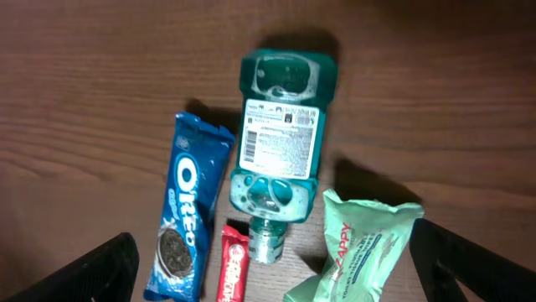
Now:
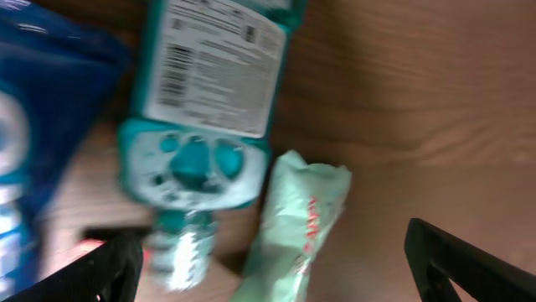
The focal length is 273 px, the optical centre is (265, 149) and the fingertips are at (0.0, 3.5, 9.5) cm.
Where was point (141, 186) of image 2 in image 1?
[236, 201]
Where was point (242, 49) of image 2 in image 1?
[284, 127]
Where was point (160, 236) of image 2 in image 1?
[251, 229]
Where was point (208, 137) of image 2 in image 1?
[268, 178]
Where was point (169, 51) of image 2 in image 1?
[247, 134]
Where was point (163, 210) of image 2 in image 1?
[252, 216]
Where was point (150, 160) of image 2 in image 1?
[239, 189]
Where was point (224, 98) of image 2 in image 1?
[276, 156]
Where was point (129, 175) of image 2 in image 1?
[231, 195]
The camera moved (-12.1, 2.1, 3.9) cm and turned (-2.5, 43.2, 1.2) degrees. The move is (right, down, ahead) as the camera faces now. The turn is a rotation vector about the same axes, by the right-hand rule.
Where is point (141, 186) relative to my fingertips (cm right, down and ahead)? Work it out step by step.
Match in image 1: (236, 201)
Lens distortion: small
With the camera's turn undone = (236, 201) rotated by (2.5, -43.2, -1.2) degrees = (-48, 216)
Disparity in x = -48 - 141 = -189 px
Pixels from centre = -48 - 265 = -313 px
Depth = (focal length * move right - pixels from centre * move ahead) / disparity = (273 * (-12.1) - (-313) * 3.9) / (-189) = (-3303.3 - (-1220.7)) / (-189) = -2082.6 / (-189) = 11.0 cm
Right of the camera = (x - centre x) * depth / focal length = (141 - 265) * 11.0 / 273 = -5.0 cm
Down from the camera = (y - centre y) * depth / focal length = (186 - 149) * 11.0 / 273 = 1.5 cm
From the fingertips = (right, down, depth) - fingertips = (-5.0, 1.5, 11.0) - (0.0, 3.5, 9.5) = (-5.0, -2.0, 1.5) cm
Would the fingertips close on that exact spot? no
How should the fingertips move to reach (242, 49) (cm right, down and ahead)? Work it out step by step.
Match in image 1: (284, 127)
Lens distortion: small
With the camera's turn undone = (284, 127) rotated by (2.5, -43.2, -1.2) degrees = (41, 108)
Disparity in x = 41 - 242 = -201 px
Pixels from centre = 41 - 265 = -224 px
Depth = (focal length * move right - pixels from centre * move ahead) / disparity = (273 * (-12.1) - (-224) * 3.9) / (-201) = (-3303.3 - (-873.6)) / (-201) = -2429.7 / (-201) = 12.1 cm
Right of the camera = (x - centre x) * depth / focal length = (242 - 265) * 12.1 / 273 = -1.0 cm
Down from the camera = (y - centre y) * depth / focal length = (49 - 149) * 12.1 / 273 = -4.4 cm
From the fingertips = (right, down, depth) - fingertips = (-1.0, -4.4, 12.1) - (0.0, 3.5, 9.5) = (-1.0, -7.9, 2.6) cm
Would the fingertips close on that exact spot? no
